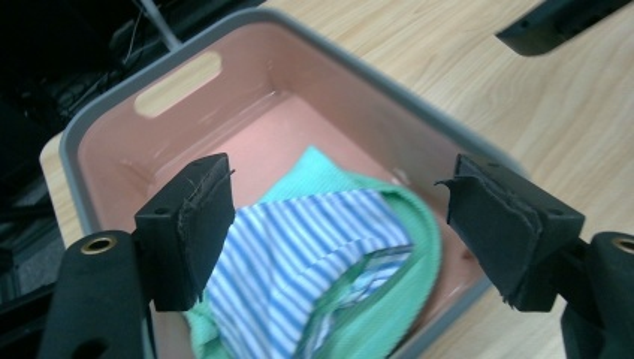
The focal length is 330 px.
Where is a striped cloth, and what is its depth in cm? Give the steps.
Location: (299, 238)
Opposite edges: (217, 321), (379, 193)
Apparent span = √((379 − 217)² + (321 − 193)²) = 206 px
Physical span ≈ 13.1 cm
Depth = focal length × physical span / apparent span = 330 × 13.1 / 206 = 21.0 cm
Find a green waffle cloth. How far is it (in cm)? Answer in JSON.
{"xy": [373, 323], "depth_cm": 20.3}
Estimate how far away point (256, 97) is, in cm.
32.7
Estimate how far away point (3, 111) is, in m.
1.100
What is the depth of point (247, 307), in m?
0.190
